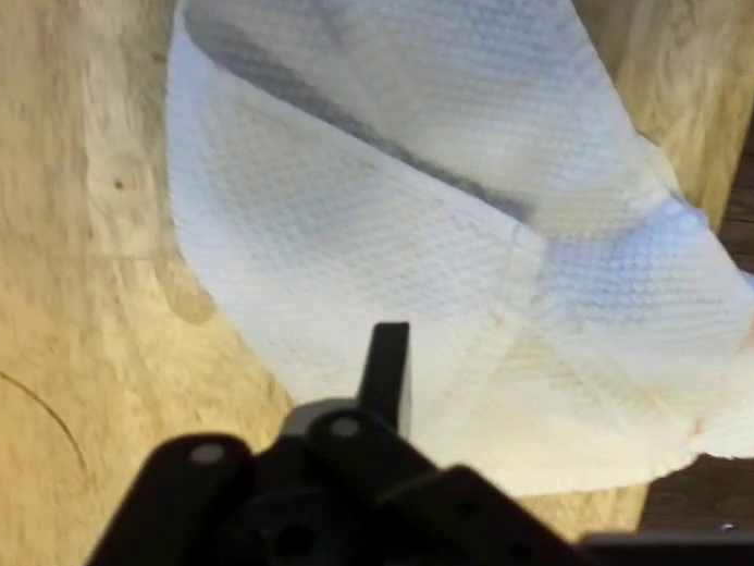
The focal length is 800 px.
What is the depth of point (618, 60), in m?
0.278
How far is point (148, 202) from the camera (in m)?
0.280
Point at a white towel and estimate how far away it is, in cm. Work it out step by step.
Location: (367, 219)
Endpoints: (252, 348), (629, 116)
Span in pixels = √((629 − 252)² + (348 − 116)²) = 443 px
True span ≈ 15.7 cm
Depth = focal length × true span / span in pixels = 800 × 15.7 / 443 = 28.4 cm
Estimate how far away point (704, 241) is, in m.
0.287
